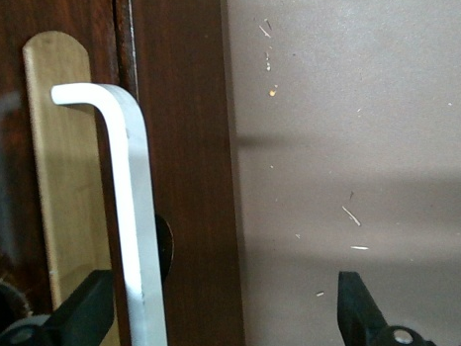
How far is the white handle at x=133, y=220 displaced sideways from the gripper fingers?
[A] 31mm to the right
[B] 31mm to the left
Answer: [B] 31mm to the left
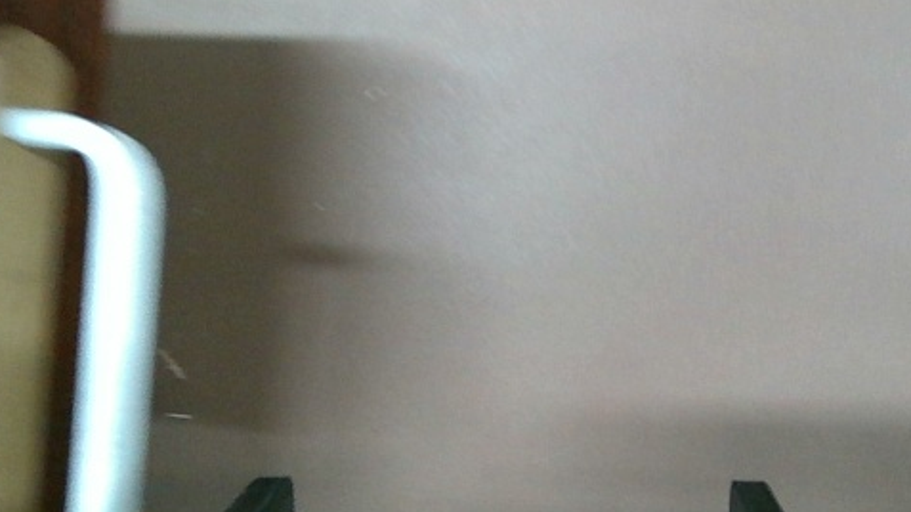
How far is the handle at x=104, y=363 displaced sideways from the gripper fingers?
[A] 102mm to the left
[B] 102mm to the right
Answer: [A] 102mm to the left
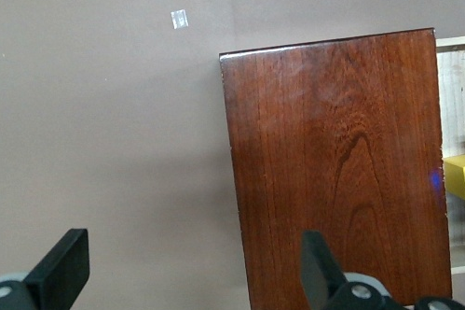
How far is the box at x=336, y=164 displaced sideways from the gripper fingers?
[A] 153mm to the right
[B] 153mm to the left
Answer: [A] 153mm to the right
